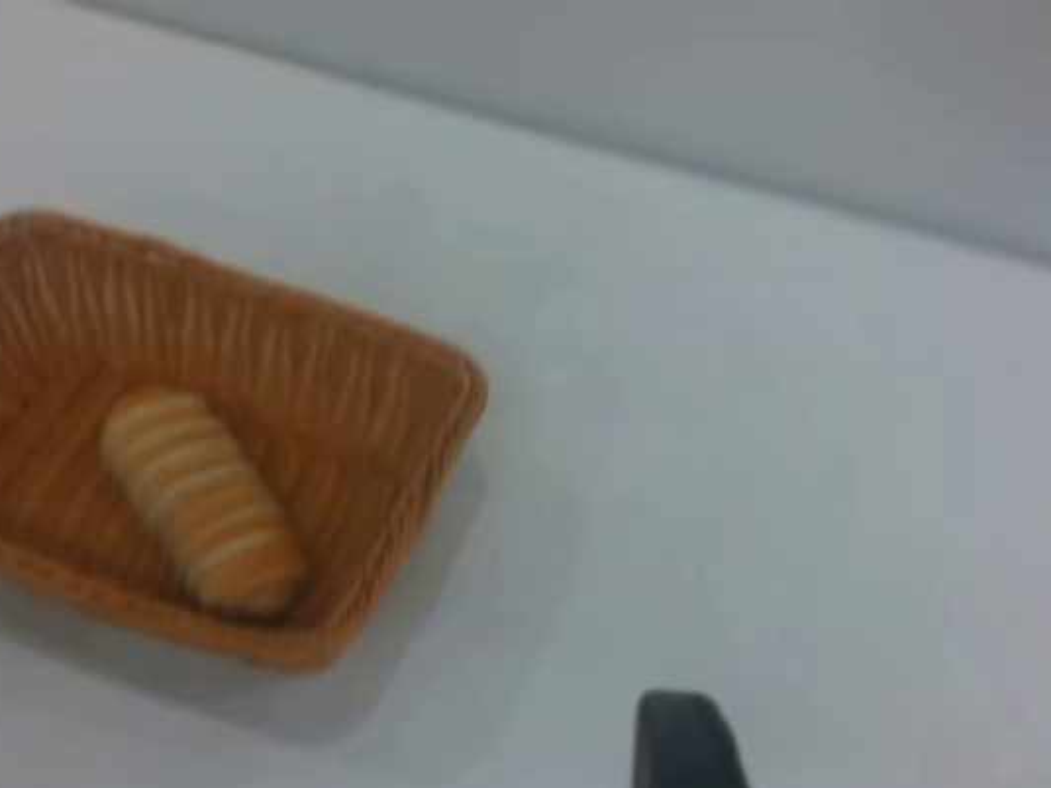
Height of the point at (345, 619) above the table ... 9.5 cm.
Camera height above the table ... 55.4 cm.
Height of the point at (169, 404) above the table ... 5.1 cm.
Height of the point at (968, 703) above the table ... 0.0 cm.
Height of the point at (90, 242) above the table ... 8.3 cm.
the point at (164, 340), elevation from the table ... 3.9 cm.
